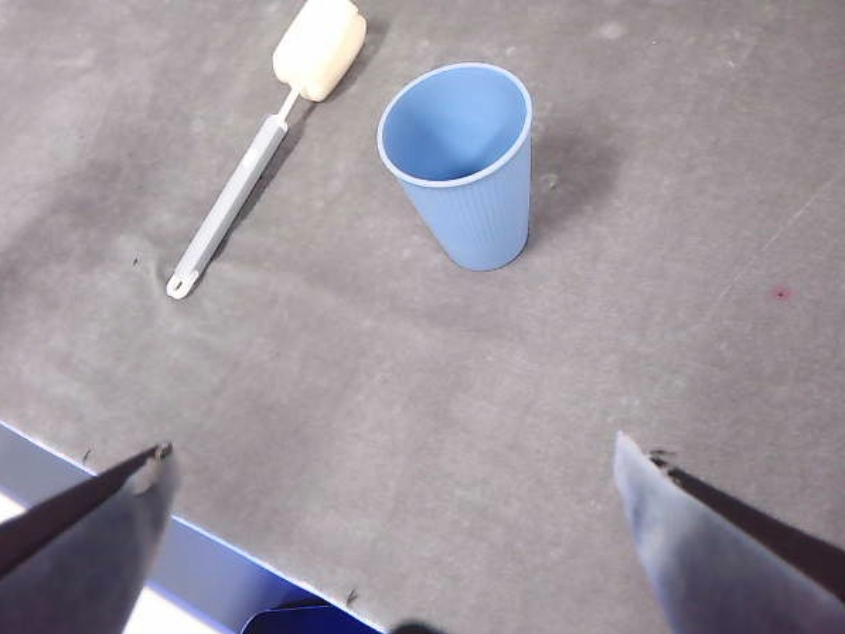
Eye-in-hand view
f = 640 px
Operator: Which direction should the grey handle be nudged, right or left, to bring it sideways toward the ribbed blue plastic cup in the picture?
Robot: right
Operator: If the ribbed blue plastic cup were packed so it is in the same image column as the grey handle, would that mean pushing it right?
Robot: no
